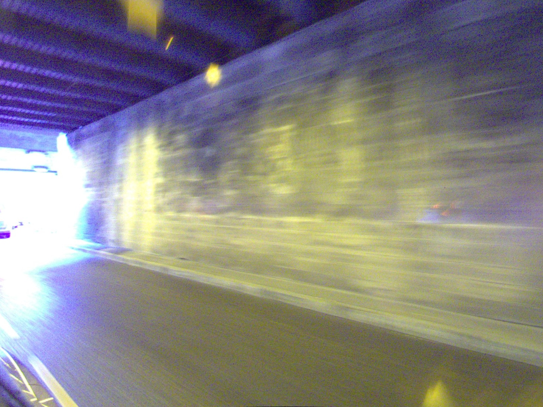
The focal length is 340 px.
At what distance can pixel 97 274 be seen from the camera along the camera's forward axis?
12317 millimetres

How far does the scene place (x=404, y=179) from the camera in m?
4.50

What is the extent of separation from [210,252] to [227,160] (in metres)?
1.98

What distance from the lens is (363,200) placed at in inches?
193

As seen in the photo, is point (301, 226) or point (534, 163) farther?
point (301, 226)

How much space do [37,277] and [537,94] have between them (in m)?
9.54

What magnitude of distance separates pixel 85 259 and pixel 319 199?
332 inches

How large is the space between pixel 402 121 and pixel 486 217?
1611 mm

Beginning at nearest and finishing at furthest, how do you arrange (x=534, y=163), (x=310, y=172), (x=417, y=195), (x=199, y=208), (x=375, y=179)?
(x=534, y=163) → (x=417, y=195) → (x=375, y=179) → (x=310, y=172) → (x=199, y=208)

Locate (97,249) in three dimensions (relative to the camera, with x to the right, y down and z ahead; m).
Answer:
(-5.92, 1.53, 11.84)

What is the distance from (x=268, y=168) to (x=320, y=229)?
5.29ft

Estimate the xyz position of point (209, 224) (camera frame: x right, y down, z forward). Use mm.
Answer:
(-1369, 442, 7592)

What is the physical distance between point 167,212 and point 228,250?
2.63 m

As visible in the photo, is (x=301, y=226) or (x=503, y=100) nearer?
(x=503, y=100)

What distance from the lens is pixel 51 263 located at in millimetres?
9959

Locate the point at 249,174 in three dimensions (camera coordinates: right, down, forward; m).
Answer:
(-0.42, -0.56, 6.70)

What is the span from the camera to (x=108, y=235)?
11.6 meters

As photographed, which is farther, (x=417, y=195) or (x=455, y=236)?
(x=417, y=195)

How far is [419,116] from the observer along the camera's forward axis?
439 centimetres

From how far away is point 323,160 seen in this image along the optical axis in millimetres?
5418

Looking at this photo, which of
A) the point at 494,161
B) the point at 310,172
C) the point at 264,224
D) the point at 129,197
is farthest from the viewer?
the point at 129,197

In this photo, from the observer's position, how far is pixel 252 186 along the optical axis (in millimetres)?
6595

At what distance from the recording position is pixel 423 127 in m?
4.37
